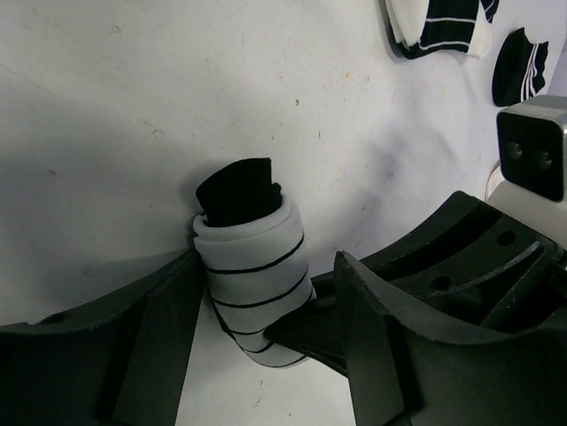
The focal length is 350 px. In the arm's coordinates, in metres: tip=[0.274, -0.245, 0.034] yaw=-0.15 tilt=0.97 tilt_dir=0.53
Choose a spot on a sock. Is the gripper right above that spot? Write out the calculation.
Sock: at (254, 259)
Where the gripper would land: (268, 256)
Error right in the image ≈ -0.012 m
Error up in the image ≈ 0.004 m
Image right, in the arm's axes = (cos(yaw), sin(yaw)) = (cos(-0.15), sin(-0.15)) = (0.989, -0.149)
Image up, in the arm's axes = (-sin(yaw), cos(yaw)) = (0.149, 0.989)
Move = error right × image right + error up × image up = -0.012 × (0.989, -0.149) + 0.004 × (0.149, 0.989) = (-0.011, 0.006) m
New position = tip + move = (0.274, -0.245) + (-0.011, 0.006) = (0.263, -0.239) m
Distance to move = √((-0.011)² + 0.006²) = 0.013 m
Lined up (within 0.02 m)? 0.013 < 0.02, so yes
